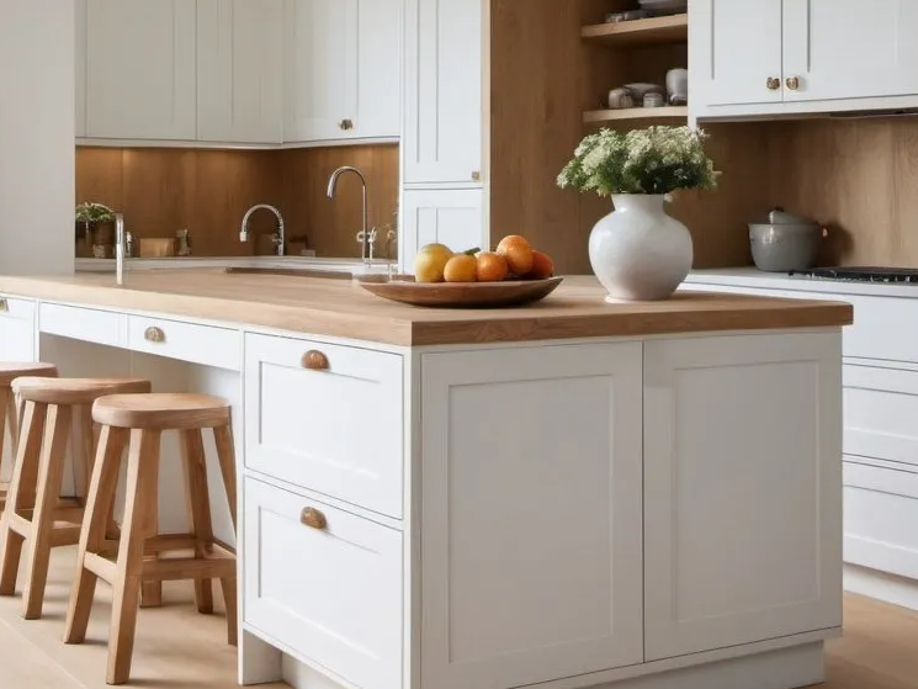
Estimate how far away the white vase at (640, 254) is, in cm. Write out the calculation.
Edges: (640, 193), (640, 301)
True span ≈ 23.0 cm
Span in pixels = 301 - 193 = 108 px
Focal length ≈ 1490 px
Depth = focal length × true span / span in pixels = 1490 × 23.0 / 108 = 317.3 cm
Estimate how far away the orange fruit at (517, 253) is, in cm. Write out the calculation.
Edges: (504, 237), (529, 273)
True span ≈ 9.1 cm
Span in pixels = √((529 - 504)² + (273 - 237)²) = 44 px
Depth = focal length × true span / span in pixels = 1490 × 9.1 / 44 = 308.2 cm
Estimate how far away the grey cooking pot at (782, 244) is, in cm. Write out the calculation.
Edges: (748, 232), (826, 232)
True span ≈ 25.9 cm
Span in pixels = 826 - 748 = 78 px
Depth = focal length × true span / span in pixels = 1490 × 25.9 / 78 = 494.8 cm
